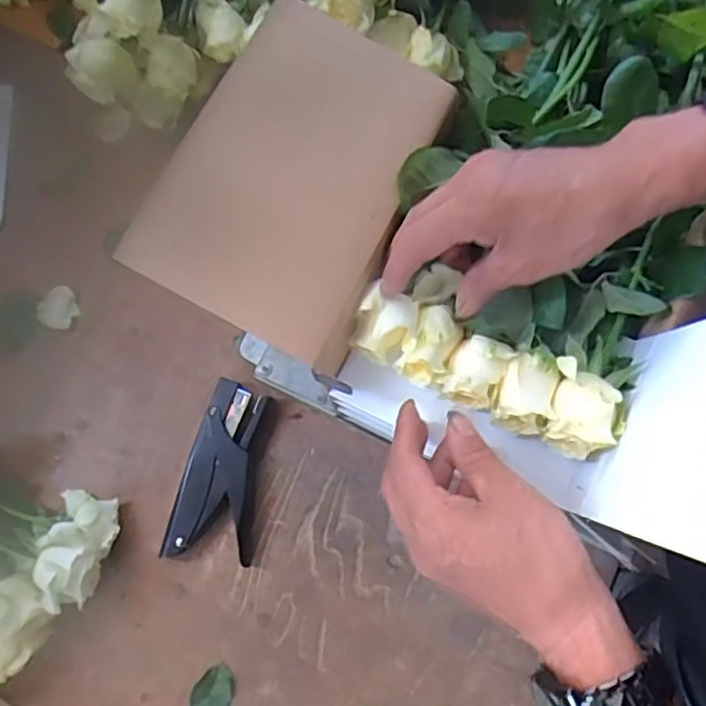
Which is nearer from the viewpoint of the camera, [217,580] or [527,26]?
[217,580]

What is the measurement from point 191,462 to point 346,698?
227mm

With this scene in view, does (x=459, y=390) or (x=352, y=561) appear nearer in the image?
(x=459, y=390)

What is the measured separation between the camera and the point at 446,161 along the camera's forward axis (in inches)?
16.96

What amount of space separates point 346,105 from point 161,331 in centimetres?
28.1

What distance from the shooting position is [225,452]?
0.546m

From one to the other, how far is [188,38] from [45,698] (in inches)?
22.45

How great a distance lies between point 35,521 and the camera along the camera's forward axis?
1.777 ft

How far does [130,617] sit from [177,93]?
0.448 m

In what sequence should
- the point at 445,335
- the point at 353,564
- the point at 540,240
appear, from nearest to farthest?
the point at 540,240, the point at 445,335, the point at 353,564

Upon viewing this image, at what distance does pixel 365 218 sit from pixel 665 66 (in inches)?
11.53

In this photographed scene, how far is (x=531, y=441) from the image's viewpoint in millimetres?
421

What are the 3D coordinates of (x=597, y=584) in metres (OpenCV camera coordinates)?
(0.118, 0.112, 0.316)

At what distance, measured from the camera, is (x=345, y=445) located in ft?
1.874

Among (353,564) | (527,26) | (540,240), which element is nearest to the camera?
(540,240)

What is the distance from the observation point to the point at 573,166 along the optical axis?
0.349 meters

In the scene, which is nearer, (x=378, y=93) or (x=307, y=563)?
(x=378, y=93)

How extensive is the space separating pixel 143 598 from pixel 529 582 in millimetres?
362

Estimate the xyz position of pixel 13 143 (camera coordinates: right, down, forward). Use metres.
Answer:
(-0.331, -0.204, 0.637)

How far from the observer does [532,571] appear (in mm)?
316

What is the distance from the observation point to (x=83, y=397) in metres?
0.585

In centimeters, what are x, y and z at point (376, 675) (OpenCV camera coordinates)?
(1.9, 25.9, 52.6)

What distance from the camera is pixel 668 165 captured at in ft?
1.065
